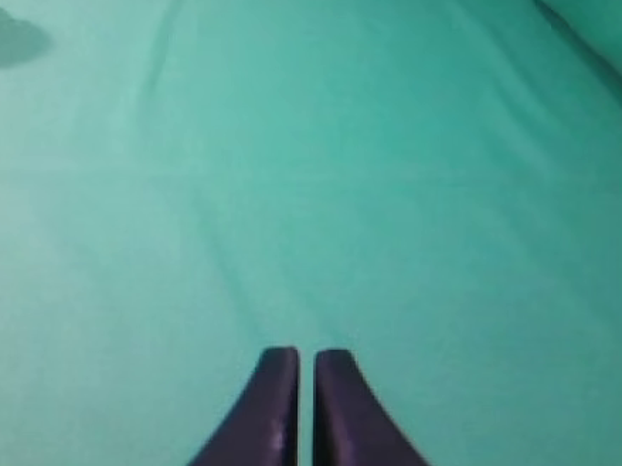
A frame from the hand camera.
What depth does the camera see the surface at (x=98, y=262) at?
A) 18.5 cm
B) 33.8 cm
B)
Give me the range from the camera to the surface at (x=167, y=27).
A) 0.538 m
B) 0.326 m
A)
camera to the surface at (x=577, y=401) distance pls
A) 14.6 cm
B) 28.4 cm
B)
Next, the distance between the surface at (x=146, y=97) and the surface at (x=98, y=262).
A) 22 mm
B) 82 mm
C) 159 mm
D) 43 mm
C)
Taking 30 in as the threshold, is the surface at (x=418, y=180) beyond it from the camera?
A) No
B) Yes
A)
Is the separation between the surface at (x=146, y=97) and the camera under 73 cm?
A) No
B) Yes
B)
